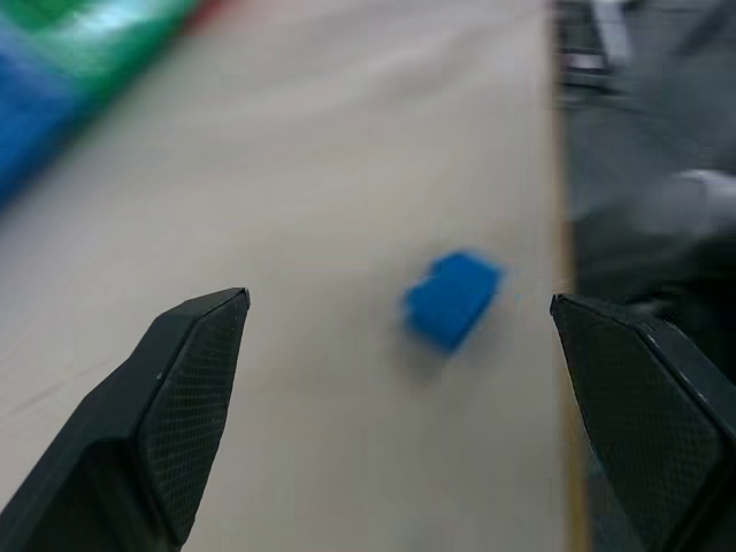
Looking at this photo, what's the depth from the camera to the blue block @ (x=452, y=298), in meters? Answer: Roughly 0.154 meters from the viewpoint.
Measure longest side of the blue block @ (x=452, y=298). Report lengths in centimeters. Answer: I make the blue block @ (x=452, y=298) about 3.5 centimeters.
